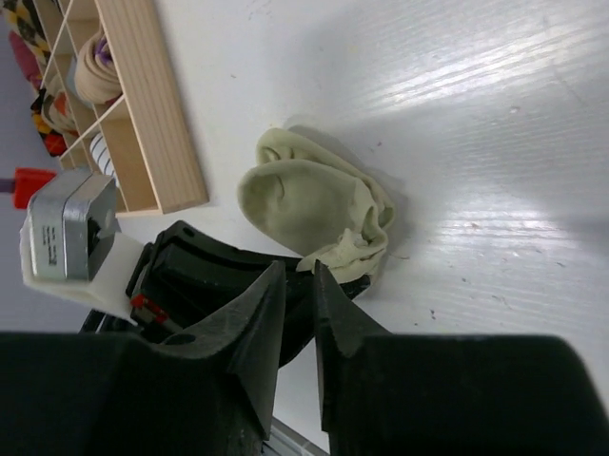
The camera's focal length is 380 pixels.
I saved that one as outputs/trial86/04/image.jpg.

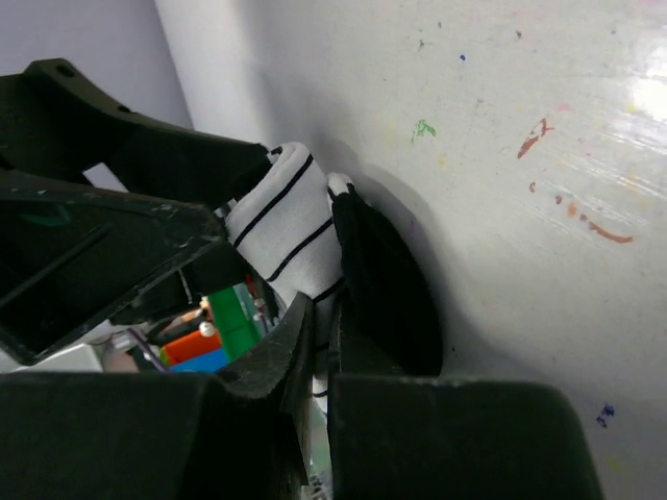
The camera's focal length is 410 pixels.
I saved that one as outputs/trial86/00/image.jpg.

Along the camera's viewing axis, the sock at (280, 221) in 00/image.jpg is 13.4 cm out.
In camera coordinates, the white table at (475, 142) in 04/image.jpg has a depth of 16.9 cm.
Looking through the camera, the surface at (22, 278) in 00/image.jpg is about 14.2 cm away.
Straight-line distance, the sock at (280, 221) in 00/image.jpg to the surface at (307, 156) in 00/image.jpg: 2.3 cm.
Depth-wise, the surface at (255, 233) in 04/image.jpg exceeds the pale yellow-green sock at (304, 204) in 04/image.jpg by 7.7 cm.
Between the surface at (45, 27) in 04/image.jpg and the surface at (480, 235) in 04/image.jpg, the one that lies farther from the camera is the surface at (45, 27) in 04/image.jpg.
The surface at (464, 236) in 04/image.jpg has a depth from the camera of 18.7 cm.
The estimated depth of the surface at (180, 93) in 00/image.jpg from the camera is 63.7 cm.
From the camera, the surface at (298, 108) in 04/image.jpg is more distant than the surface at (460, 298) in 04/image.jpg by 4.7 cm.
